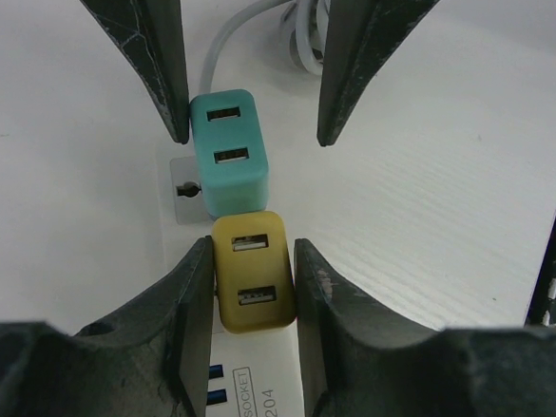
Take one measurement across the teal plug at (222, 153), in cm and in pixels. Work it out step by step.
Real span ~ 2.4 cm
Endpoints: (197, 158), (263, 147)
Span in the image = sqrt((263 - 197)**2 + (158 - 147)**2) = 67 px
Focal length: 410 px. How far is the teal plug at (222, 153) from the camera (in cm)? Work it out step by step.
Distance from the camera = focal length * real span / span in the image = 410 * 2.4 / 67 = 14.7 cm
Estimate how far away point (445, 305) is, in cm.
20.6
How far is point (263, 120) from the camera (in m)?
0.24
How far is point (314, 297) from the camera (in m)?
0.09
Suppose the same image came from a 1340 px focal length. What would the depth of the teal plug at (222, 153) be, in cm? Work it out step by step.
Distance from the camera = focal length * real span / span in the image = 1340 * 2.4 / 67 = 48.0 cm
